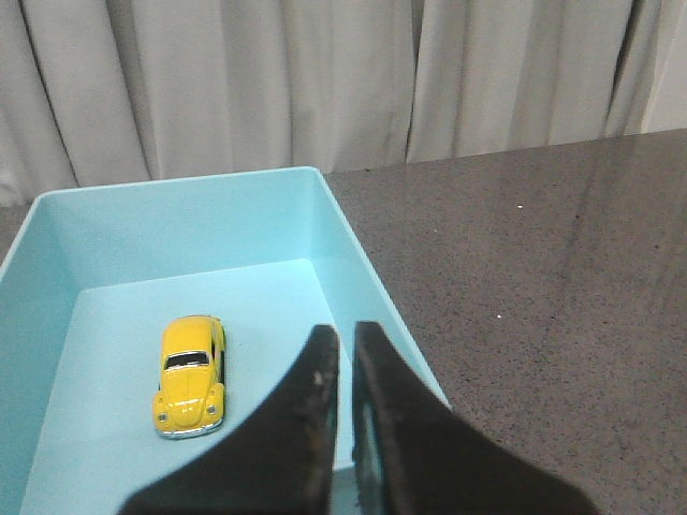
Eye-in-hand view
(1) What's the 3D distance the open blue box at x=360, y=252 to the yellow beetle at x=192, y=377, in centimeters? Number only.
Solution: 14.4
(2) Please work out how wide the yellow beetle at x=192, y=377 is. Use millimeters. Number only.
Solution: 43
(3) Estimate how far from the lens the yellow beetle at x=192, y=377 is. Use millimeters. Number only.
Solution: 366
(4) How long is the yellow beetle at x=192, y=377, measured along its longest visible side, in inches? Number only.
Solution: 3.4
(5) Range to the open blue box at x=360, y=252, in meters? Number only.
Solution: 0.372
